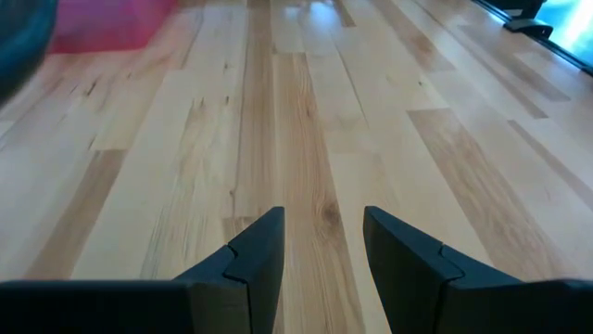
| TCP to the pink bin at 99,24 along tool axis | 13in |
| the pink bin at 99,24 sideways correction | Left: 11in |
